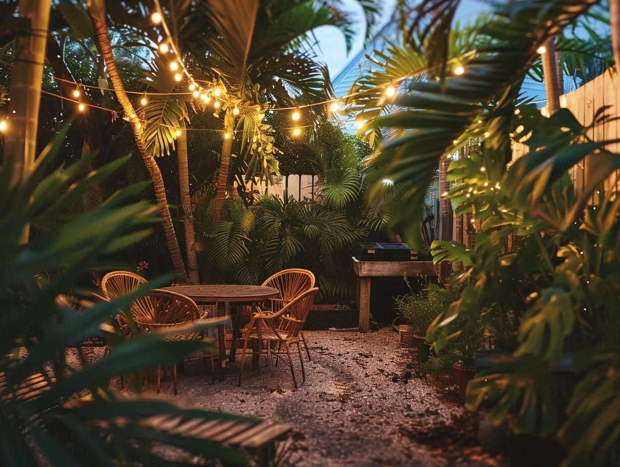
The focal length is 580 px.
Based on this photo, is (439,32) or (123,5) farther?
(123,5)

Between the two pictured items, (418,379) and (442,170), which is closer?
(418,379)

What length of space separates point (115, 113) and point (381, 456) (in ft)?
15.6

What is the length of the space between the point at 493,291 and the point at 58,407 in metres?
1.81

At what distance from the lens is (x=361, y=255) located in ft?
21.6

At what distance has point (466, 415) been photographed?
9.96 ft

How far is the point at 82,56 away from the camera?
7.52 metres

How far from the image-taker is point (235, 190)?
7512mm

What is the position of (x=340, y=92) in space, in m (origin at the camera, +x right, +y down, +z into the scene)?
(0.35, -1.64, 6.77)

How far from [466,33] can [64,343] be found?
1.79 m

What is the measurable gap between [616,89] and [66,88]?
17.5 ft

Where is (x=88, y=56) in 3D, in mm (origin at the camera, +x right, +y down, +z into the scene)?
(-2805, -2238, 7375)

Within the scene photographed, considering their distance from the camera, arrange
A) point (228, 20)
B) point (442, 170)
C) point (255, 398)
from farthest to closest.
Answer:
point (442, 170) > point (255, 398) > point (228, 20)

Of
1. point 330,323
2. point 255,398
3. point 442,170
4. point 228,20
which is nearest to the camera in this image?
point 228,20

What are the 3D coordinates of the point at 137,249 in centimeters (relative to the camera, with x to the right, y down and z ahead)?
(-215, 20, 724)

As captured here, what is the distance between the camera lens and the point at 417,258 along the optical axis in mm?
6688

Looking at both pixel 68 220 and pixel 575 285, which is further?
pixel 68 220

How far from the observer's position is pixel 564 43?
3117mm

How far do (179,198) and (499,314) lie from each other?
17.2 feet

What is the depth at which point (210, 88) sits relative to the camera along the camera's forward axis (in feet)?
17.5

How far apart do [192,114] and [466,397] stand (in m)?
5.86

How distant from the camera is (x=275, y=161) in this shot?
21.1ft

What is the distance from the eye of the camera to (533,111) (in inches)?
108
